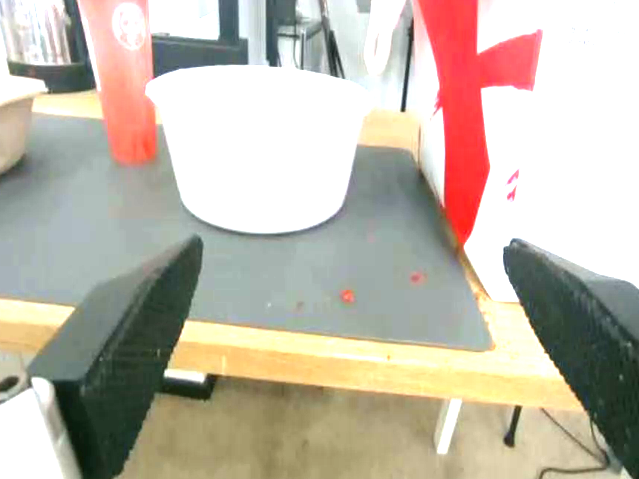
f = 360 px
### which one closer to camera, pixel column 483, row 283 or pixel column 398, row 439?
pixel column 483, row 283

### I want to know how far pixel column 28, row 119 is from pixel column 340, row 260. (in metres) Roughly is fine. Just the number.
0.39

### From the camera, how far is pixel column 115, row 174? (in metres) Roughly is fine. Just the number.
0.44

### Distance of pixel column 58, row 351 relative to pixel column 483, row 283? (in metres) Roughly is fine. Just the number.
0.31

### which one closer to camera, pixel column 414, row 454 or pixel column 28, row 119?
pixel column 28, row 119

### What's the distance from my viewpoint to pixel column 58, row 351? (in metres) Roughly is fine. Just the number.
0.07

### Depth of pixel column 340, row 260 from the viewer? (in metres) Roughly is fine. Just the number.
0.33

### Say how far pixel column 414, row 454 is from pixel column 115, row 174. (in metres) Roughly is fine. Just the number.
1.10

